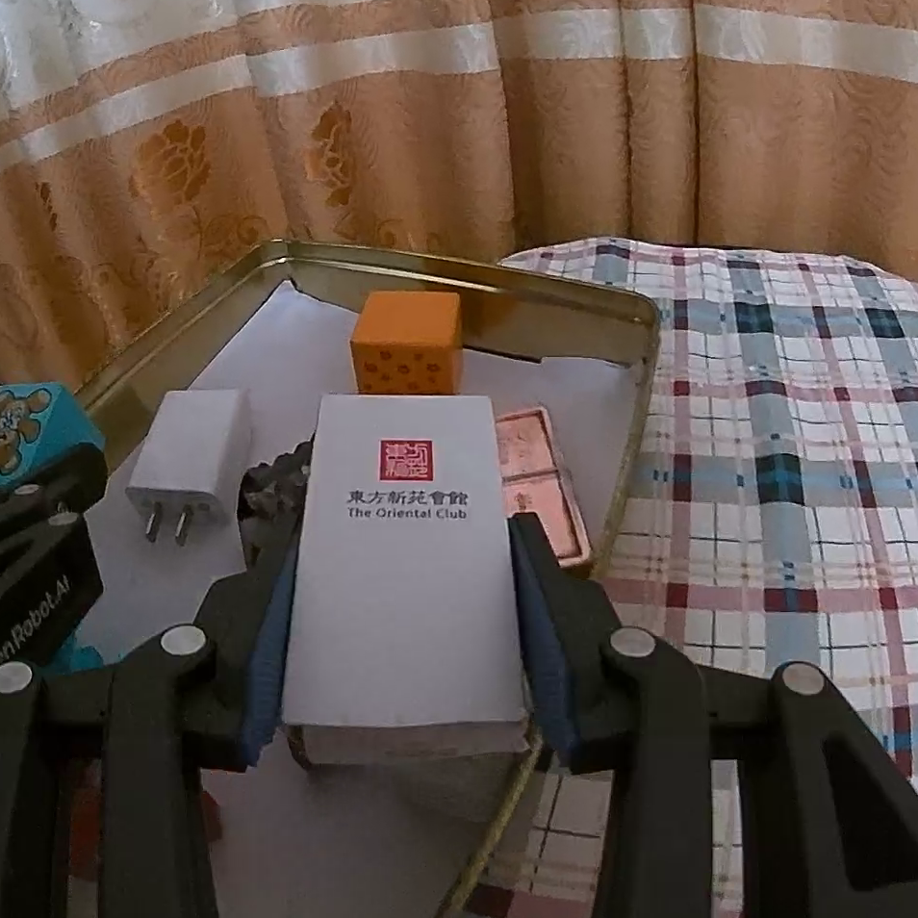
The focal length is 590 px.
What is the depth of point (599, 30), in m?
0.319
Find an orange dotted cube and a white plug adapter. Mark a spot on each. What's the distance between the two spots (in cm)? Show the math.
Orange dotted cube: pixel (406, 344), depth ≈ 22.5 cm
White plug adapter: pixel (190, 454), depth ≈ 21.0 cm
Offset across the image ≈ 9.1 cm
Depth offset = 22.5 − 21.0 = 1.5 cm
Total distance = √(offset across the image² + depth offset²) = √(9.1² + 1.5²) = 9.2 cm
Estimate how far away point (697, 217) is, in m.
0.369
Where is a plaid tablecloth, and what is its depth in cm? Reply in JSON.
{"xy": [878, 502], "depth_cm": 17.2}
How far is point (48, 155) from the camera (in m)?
0.520
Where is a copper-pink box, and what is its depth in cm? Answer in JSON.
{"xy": [536, 483], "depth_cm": 18.7}
